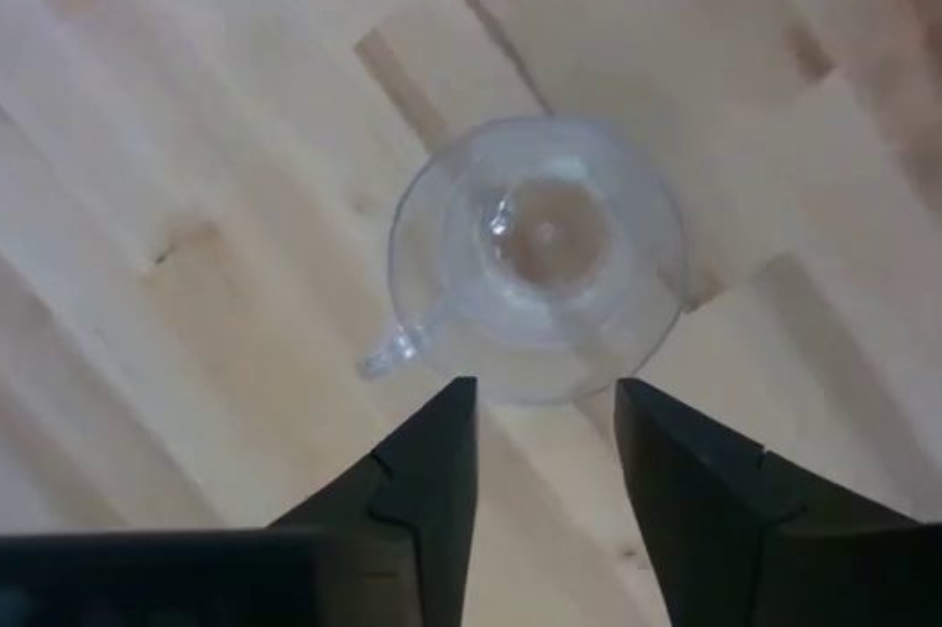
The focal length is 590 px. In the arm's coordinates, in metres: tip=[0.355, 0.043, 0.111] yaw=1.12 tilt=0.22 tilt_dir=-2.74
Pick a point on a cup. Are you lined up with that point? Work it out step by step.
Cup: at (538, 253)
Spot straight below the gripper: (586, 286)
Gap right in the image ≈ -0.019 m
Gap up in the image ≈ 0.012 m
Image right, in the arm's axes = (cos(yaw), sin(yaw)) = (cos(1.12), sin(1.12)) = (0.436, 0.900)
Image up, in the arm's axes = (-sin(yaw), cos(yaw)) = (-0.900, 0.436)
Move = gap right · image right + gap up · image up = -0.019 · (0.436, 0.900) + 0.012 · (-0.900, 0.436) = (-0.019, -0.012) m
New position = tip + move = (0.355, 0.043) + (-0.019, -0.012) = (0.336, 0.031) m
Length of the move = √((-0.019)² + (-0.012)²) = 0.022 m
Lined up (within 0.02 m)? 0.022 ≥ 0.02, so no
